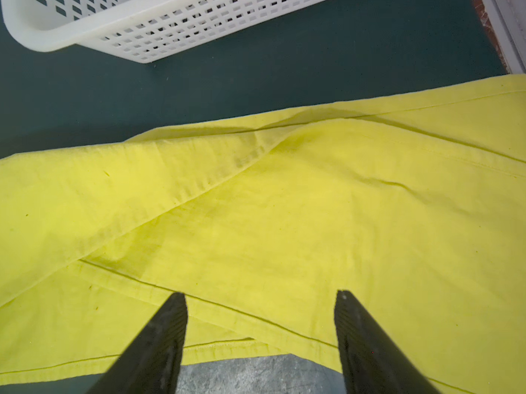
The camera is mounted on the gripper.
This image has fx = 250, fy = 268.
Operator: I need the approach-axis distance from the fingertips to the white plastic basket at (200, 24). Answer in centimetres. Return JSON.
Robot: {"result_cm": 19.2}
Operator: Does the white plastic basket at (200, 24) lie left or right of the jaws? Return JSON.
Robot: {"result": "left"}
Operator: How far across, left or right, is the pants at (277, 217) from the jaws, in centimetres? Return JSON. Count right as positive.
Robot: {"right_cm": 2.0}
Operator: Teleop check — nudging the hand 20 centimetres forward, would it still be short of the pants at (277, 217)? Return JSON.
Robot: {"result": false}
